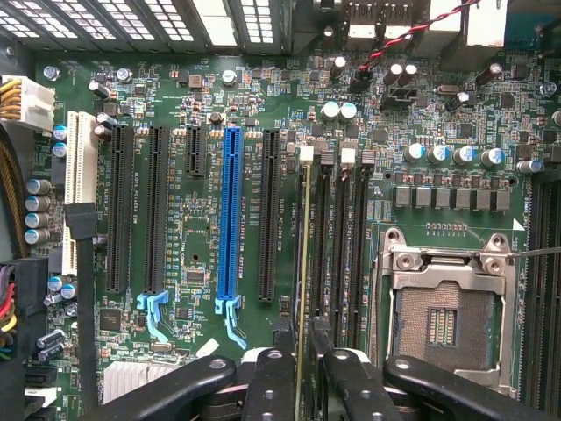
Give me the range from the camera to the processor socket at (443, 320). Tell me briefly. About 18.4 cm.
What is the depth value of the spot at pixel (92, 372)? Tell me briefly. The depth is 19.1 cm.
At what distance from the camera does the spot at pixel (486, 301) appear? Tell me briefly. It's roughly 18.2 cm from the lens.
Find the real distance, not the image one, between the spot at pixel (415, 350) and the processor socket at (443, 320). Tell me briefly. They're about 2.2 cm apart.
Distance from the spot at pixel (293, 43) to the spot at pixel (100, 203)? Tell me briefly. The distance is about 13.8 cm.
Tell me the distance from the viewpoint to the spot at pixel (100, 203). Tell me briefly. Roughly 19.3 cm.
